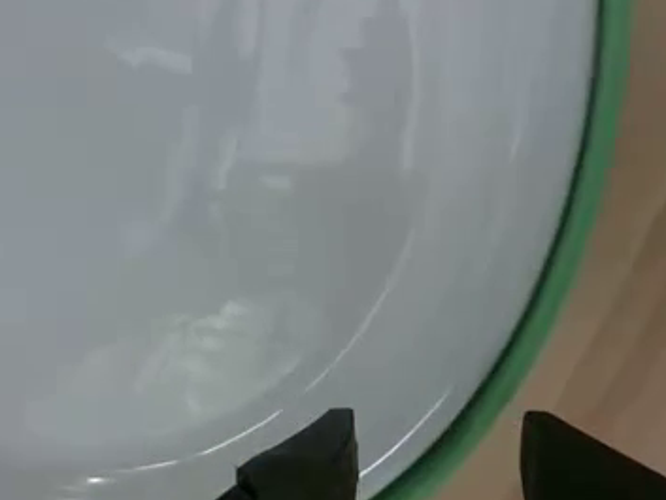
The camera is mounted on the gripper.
shift to point the fingers at the white plate near [159, 214] = 5cm left; 3cm up.
approach-axis distance from fingertips to the white plate near [159, 214] = 3cm.
